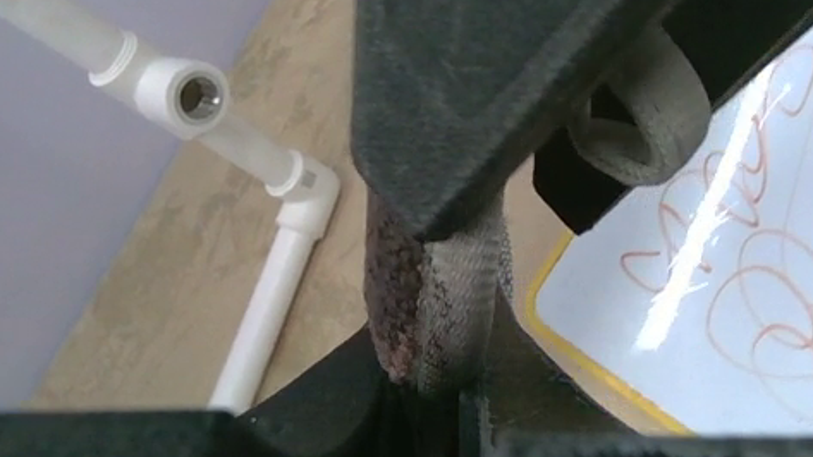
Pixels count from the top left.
Operator: Must the jaws be moved left so they line up with the whiteboard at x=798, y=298?
Robot: nope
Operator: Robot, how far forward along the tool axis is the whiteboard from your fingertips? A rough figure will do. Say it as you would aloud.
Robot: one hundred four millimetres
